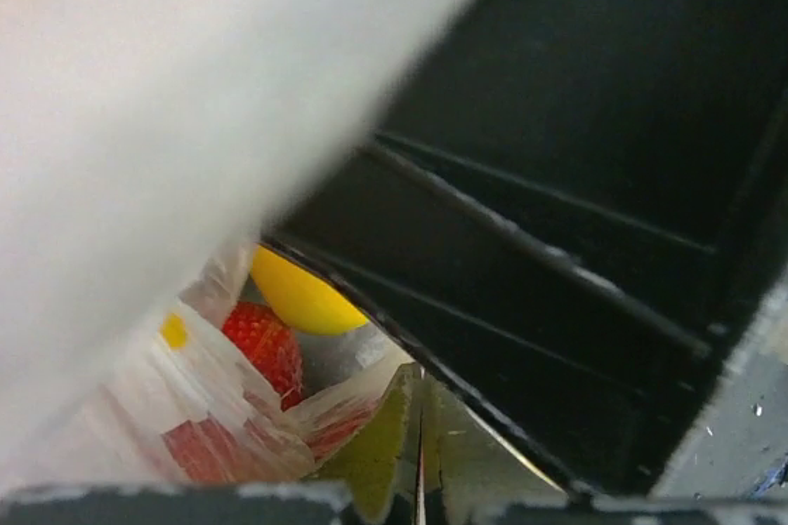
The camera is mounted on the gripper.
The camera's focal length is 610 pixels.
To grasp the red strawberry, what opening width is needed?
roughly 12 millimetres

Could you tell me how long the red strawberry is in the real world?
roughly 25 millimetres

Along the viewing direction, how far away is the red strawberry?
roughly 151 millimetres

